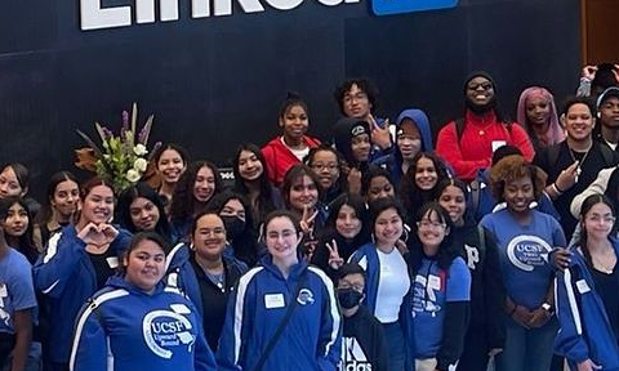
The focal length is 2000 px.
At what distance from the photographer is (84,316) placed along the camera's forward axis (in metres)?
7.54

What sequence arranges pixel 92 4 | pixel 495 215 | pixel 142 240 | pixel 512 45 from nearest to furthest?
1. pixel 142 240
2. pixel 495 215
3. pixel 92 4
4. pixel 512 45

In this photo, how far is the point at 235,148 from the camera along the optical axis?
1131 centimetres

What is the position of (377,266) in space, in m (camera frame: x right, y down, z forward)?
(0.28, 0.33, 8.20)

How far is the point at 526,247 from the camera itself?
874cm

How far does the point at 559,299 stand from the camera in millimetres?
8496

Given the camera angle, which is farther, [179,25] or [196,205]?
[179,25]

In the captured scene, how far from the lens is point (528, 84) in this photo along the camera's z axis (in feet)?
41.7

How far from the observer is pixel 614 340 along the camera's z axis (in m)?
8.47

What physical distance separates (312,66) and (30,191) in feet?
6.61

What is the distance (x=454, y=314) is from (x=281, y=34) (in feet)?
11.4

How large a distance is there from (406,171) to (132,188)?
1270 mm

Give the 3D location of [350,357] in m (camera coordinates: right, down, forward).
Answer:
(0.16, 0.69, 7.99)

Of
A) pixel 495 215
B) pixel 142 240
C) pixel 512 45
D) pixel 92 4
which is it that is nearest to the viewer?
pixel 142 240

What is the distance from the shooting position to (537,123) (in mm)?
10555

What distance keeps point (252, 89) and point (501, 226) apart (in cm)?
293

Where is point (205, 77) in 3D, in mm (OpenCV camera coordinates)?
(-573, -595, 11113)

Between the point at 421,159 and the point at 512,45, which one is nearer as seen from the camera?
the point at 421,159

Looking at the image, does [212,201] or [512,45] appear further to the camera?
[512,45]

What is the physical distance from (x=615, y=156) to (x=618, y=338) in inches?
60.4

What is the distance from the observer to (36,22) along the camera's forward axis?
10353mm

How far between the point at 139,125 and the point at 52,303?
9.04 feet

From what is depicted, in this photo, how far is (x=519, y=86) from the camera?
1269cm
